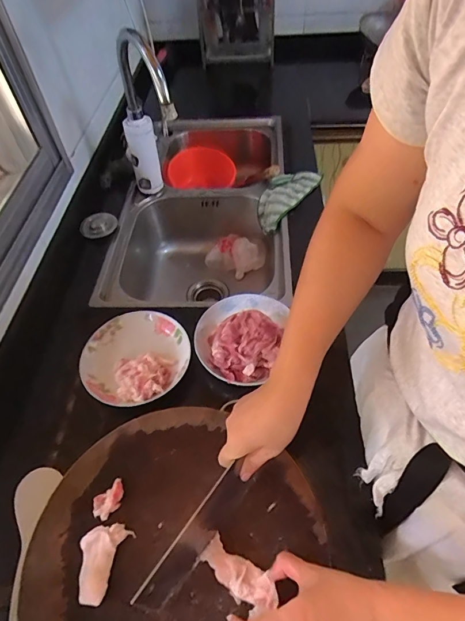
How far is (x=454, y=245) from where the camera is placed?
0.246 meters

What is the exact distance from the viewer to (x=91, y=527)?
1.507 feet

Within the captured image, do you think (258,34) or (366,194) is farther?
(258,34)

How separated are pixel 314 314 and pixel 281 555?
0.258 meters

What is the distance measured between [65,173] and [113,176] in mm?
185

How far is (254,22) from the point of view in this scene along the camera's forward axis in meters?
1.262

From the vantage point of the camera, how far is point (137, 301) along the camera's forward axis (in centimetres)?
73.8

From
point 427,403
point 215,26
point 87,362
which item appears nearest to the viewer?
point 427,403

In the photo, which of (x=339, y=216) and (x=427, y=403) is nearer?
(x=427, y=403)

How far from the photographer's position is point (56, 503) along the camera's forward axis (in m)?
0.481

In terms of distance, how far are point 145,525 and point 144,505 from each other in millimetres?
23

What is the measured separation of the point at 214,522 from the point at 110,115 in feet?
3.466

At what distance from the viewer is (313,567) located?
38.6cm

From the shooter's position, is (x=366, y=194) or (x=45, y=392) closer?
(x=366, y=194)

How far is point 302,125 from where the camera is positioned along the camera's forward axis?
4.829 feet

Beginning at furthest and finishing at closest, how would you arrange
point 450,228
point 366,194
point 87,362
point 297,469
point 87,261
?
point 87,261, point 87,362, point 297,469, point 366,194, point 450,228

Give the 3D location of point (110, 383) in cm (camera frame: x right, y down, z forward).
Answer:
(-19.7, 11.7, 61.2)

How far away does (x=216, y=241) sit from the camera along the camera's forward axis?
1039mm

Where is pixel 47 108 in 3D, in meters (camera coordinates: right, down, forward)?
(-0.351, -0.384, 0.722)

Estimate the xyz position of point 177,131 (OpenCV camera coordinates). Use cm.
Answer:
(-16.5, -53.9, 114.5)

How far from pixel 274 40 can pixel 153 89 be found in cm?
44.4

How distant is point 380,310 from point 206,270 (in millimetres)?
539

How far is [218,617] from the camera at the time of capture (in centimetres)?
40.5
